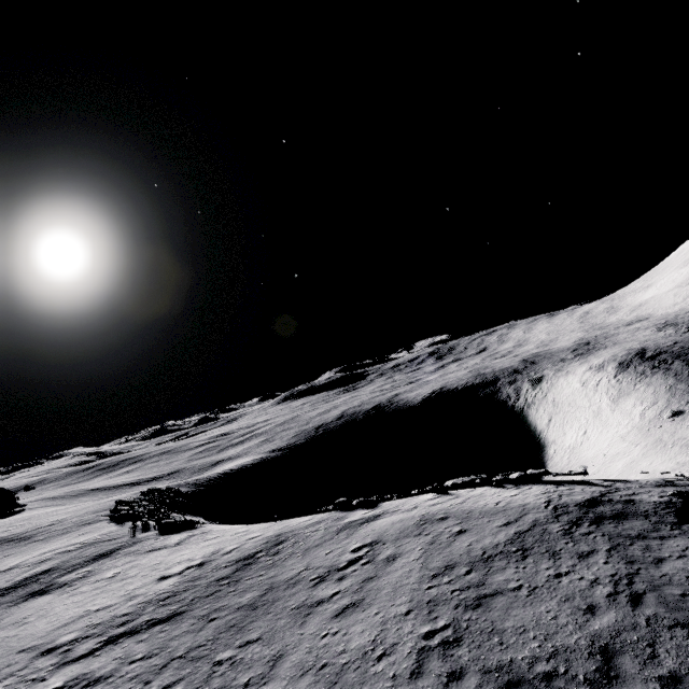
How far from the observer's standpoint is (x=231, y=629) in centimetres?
1177

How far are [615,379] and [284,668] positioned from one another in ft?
250

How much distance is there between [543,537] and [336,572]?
25.5ft

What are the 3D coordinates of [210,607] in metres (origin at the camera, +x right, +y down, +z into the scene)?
(-5.25, 10.31, 13.49)

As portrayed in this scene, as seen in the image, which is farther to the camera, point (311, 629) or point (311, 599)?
point (311, 599)

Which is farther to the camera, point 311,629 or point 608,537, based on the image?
point 608,537

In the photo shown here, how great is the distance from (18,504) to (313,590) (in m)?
84.9

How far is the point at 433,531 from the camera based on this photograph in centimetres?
1455

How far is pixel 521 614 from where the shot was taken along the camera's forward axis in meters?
9.21

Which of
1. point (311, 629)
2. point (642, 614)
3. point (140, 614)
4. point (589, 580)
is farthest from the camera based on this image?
point (140, 614)

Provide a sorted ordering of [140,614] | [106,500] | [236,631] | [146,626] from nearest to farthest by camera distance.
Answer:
[236,631] → [146,626] → [140,614] → [106,500]

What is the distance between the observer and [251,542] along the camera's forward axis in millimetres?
18953

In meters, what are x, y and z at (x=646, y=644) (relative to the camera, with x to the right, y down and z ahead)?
(6.73, 6.68, 7.68)

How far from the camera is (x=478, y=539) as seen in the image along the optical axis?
43.1ft

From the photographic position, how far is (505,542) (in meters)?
12.6

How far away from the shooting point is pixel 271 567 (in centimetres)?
1531

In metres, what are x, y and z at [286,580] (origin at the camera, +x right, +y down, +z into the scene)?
(-2.32, 9.51, 13.87)

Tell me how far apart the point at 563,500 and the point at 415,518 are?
640 cm

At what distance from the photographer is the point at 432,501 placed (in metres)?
18.3

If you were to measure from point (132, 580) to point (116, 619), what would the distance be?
3.98 meters

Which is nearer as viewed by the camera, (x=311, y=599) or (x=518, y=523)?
(x=311, y=599)

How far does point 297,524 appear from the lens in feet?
66.8

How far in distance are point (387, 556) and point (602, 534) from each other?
761 centimetres
